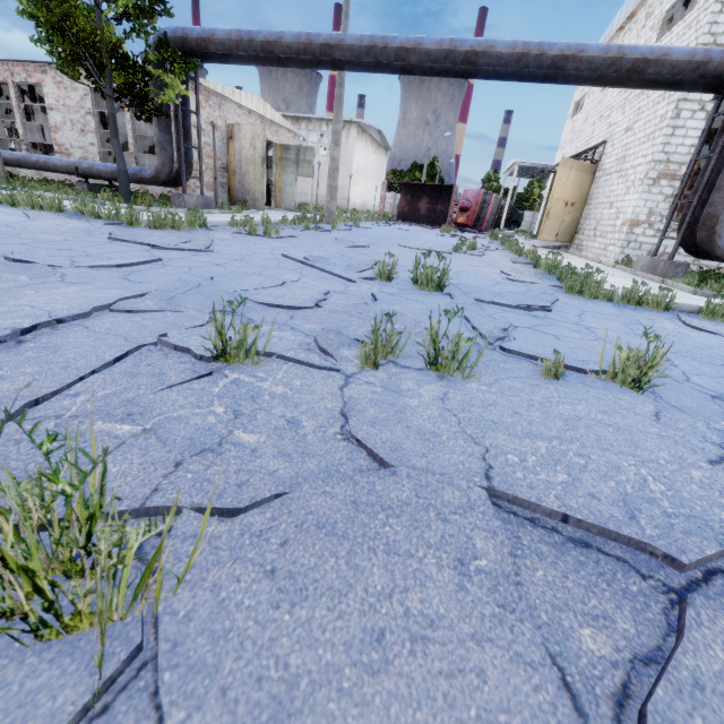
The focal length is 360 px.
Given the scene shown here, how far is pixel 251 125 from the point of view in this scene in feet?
57.3

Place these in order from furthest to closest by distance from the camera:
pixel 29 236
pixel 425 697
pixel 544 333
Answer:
pixel 29 236 > pixel 544 333 > pixel 425 697

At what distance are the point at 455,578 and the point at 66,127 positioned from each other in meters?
24.0

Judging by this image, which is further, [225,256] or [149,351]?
[225,256]

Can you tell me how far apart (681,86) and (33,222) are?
1552 cm

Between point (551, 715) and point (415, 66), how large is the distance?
13933mm

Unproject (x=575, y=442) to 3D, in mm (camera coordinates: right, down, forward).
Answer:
(1033, 392, 1754)

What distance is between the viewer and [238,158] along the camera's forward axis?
1855 centimetres

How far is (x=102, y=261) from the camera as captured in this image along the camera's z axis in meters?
4.28

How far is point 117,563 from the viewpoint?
2.56 feet

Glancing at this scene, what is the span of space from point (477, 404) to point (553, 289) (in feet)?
18.5

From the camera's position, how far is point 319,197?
36656mm

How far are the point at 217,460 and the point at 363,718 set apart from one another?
2.93 feet

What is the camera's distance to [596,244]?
16.4m

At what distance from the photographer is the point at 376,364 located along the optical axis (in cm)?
237

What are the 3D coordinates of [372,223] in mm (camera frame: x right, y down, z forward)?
(663, -8553, 22344)

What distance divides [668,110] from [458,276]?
12.8 meters

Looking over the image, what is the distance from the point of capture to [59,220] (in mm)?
7234

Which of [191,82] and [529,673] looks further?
[191,82]

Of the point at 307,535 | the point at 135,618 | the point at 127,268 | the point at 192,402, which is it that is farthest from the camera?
the point at 127,268

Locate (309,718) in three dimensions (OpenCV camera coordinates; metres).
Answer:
(-0.11, 0.72, 0.73)

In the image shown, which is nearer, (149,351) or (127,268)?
(149,351)

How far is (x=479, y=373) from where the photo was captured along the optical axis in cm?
256
